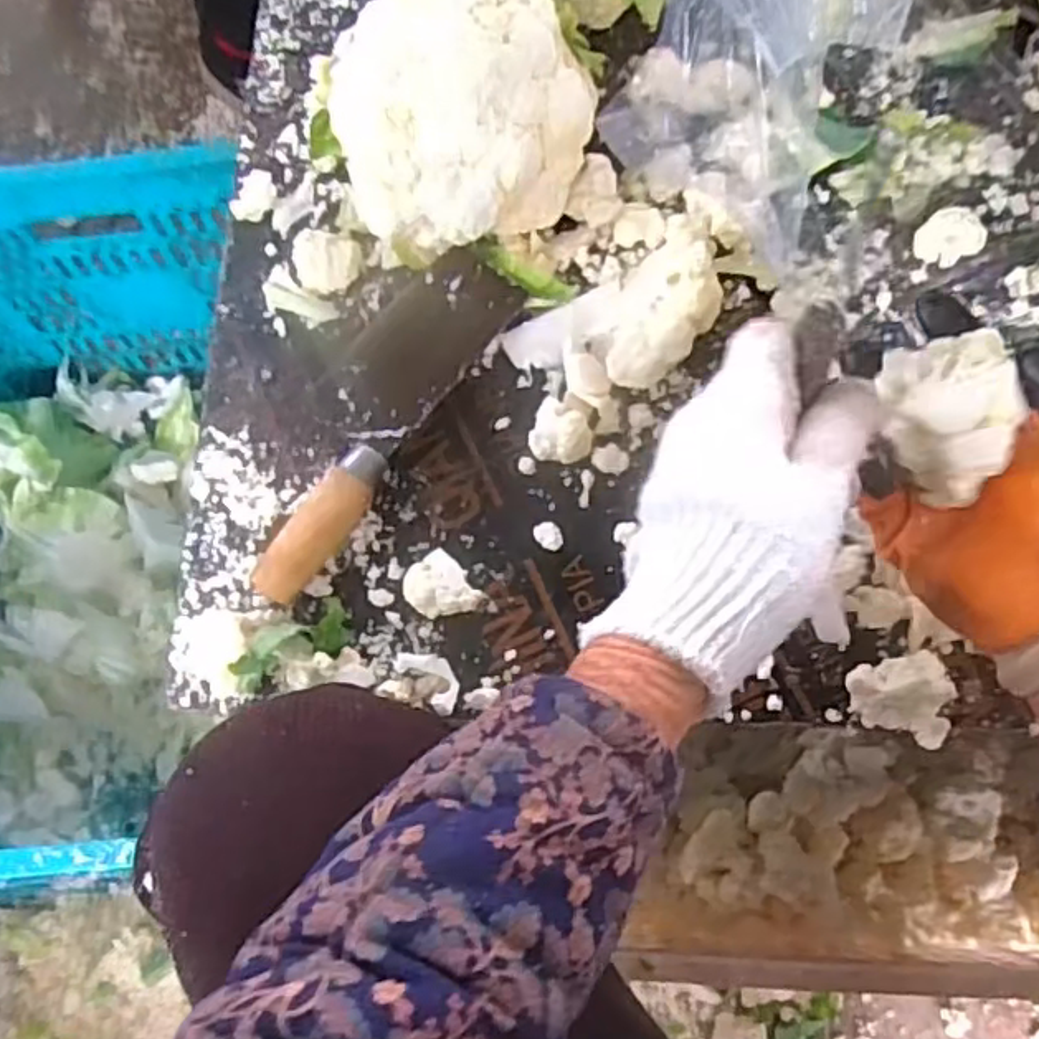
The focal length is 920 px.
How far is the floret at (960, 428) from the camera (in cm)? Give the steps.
Endpoints: (964, 333), (964, 507)
Actual size ~ 7.3 cm
Apparent size = 507 - 333 = 174 px
Depth = focal length * actual size / apparent size = 920 * 7.3 / 174 = 38.6 cm
